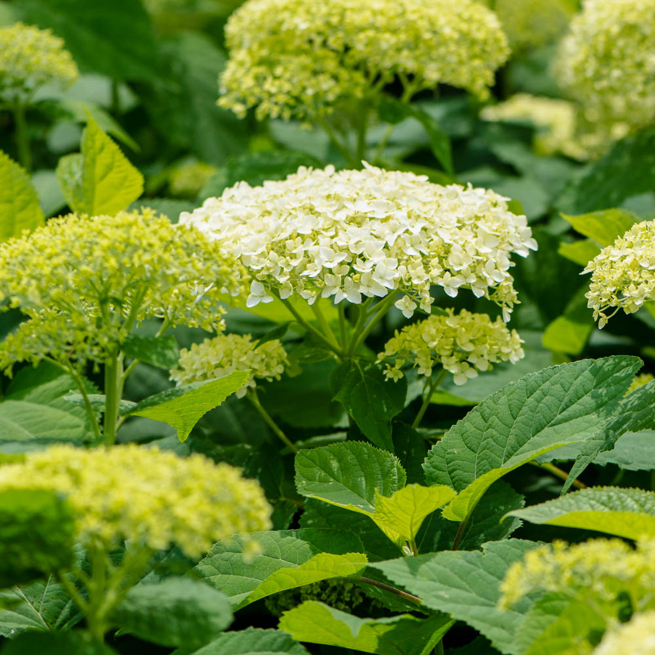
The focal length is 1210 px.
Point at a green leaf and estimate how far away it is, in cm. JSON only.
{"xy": [526, 424], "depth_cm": 50.8}
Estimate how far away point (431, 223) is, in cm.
51.8
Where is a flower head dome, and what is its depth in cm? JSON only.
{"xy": [366, 236], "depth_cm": 50.8}
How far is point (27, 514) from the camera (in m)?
0.38
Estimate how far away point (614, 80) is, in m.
0.74
